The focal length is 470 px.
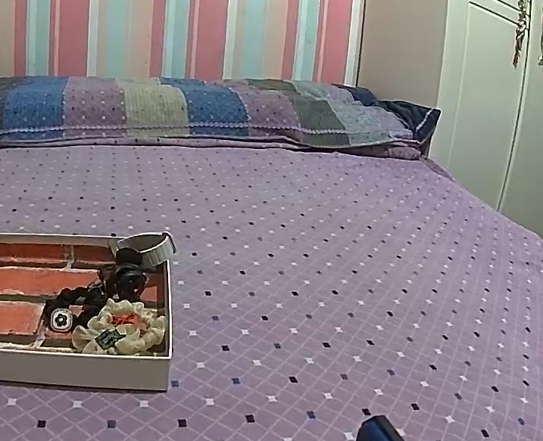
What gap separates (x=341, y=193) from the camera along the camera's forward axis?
38.50 inches

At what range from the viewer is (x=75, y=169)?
0.91 metres

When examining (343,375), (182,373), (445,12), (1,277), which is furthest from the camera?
(445,12)

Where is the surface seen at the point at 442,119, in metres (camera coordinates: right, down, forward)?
(0.579, -0.342, 1.468)

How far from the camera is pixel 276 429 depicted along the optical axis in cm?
33.2

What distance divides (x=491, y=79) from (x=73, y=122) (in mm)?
1355

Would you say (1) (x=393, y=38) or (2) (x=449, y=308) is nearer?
(2) (x=449, y=308)

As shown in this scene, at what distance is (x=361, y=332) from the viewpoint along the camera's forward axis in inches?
19.32

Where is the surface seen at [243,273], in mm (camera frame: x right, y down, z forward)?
(-35, 65, 579)

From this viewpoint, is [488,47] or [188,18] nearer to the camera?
[488,47]

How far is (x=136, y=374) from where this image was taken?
0.34m

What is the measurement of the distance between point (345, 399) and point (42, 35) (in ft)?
5.61

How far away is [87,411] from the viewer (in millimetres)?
310

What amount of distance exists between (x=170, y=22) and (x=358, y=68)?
0.81 m

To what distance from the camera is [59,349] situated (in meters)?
0.37

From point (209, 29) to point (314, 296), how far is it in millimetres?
1479

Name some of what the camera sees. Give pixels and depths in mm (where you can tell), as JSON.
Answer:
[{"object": "pale metal bangle", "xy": [145, 248]}, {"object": "cream ruffled scrunchie", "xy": [126, 329], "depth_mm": 392}, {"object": "black strapped watch", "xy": [76, 310], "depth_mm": 425}]

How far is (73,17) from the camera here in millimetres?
1554
